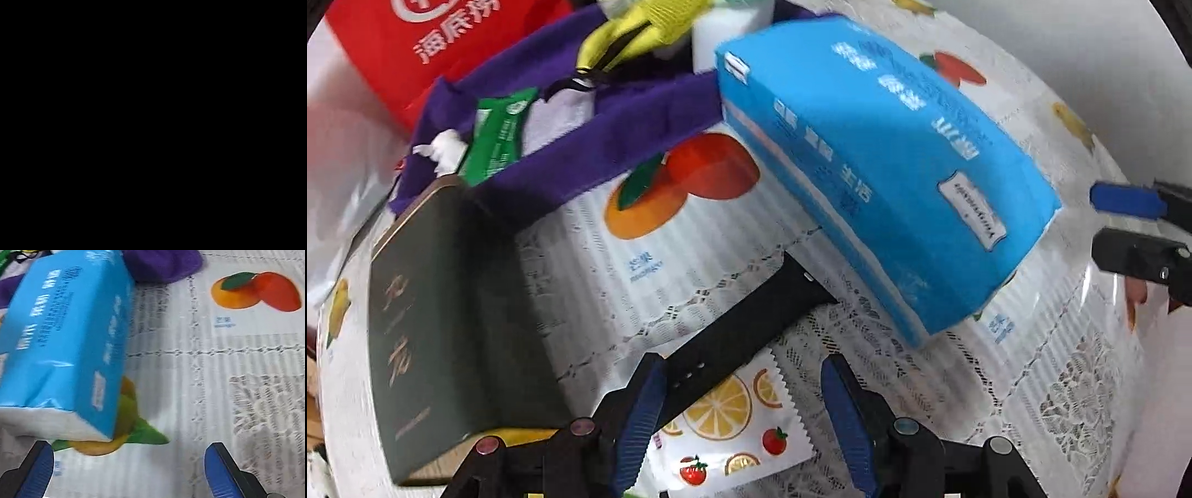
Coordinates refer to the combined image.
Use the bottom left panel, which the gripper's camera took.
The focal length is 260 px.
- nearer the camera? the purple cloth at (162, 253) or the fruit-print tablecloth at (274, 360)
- the fruit-print tablecloth
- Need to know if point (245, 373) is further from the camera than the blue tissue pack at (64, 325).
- yes
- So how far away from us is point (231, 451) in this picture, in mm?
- 154 millimetres
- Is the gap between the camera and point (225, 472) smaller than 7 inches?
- yes
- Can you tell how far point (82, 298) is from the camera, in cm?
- 16.6 centimetres
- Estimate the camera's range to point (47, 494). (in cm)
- 15.9 centimetres
